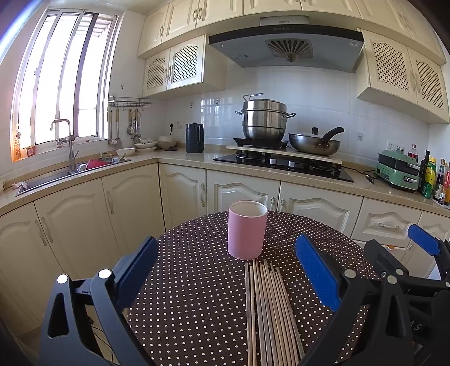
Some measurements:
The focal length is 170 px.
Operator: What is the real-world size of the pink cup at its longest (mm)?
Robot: Maybe 133mm.
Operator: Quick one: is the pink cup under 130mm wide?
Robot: yes
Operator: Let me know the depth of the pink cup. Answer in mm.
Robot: The camera is 343mm from the pink cup.
